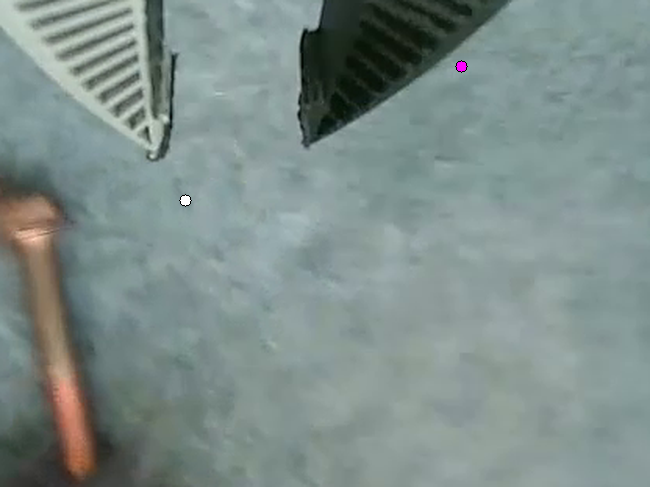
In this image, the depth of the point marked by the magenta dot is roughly 20.9 cm.
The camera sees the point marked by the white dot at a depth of 19.1 cm.
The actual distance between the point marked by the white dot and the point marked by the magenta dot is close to 8.9 cm.
